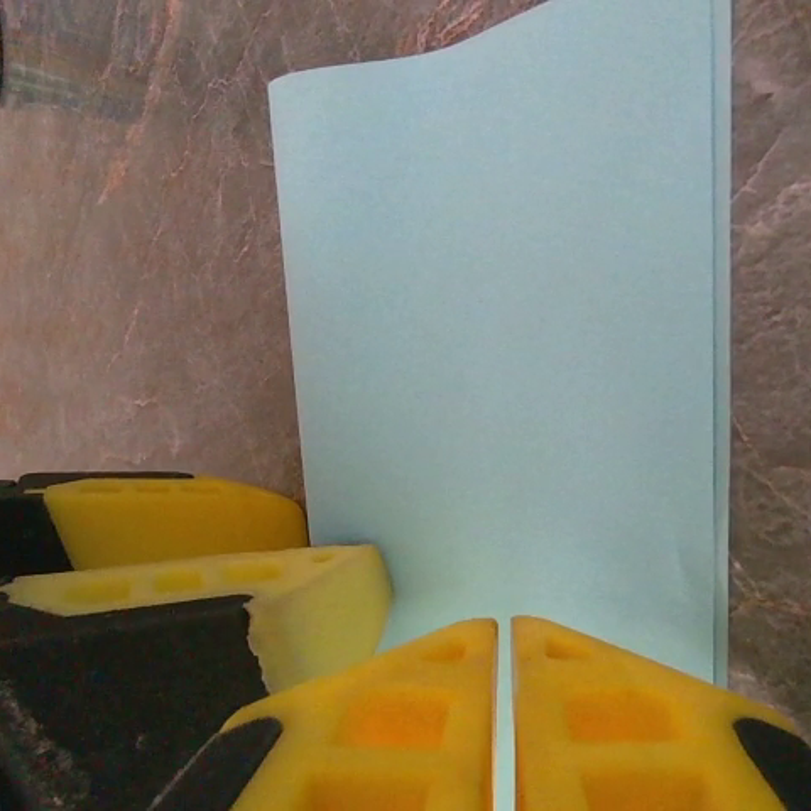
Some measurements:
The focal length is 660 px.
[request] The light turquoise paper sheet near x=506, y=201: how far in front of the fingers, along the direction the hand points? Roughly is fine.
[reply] Estimated 2 in.
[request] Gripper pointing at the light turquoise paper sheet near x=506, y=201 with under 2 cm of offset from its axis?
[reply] no
